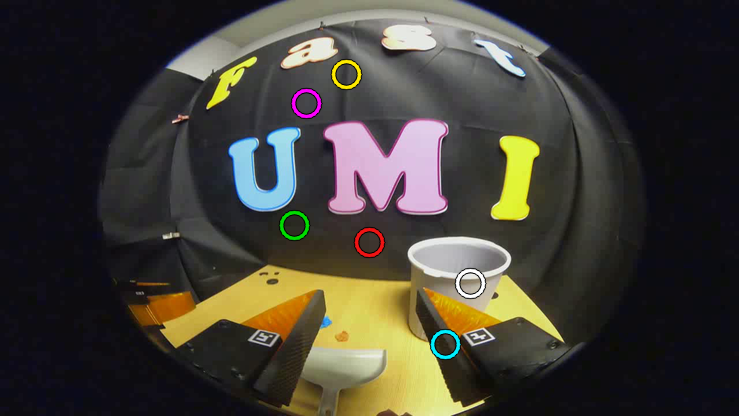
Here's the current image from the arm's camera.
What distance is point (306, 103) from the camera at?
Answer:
Roughly 47.0 centimetres
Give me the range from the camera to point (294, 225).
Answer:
Roughly 61.2 centimetres
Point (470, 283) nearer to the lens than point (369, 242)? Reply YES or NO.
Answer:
YES
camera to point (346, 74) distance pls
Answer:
Roughly 42.0 centimetres
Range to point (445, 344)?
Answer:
Roughly 6.6 centimetres
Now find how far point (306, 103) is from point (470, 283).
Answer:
Roughly 67.8 centimetres
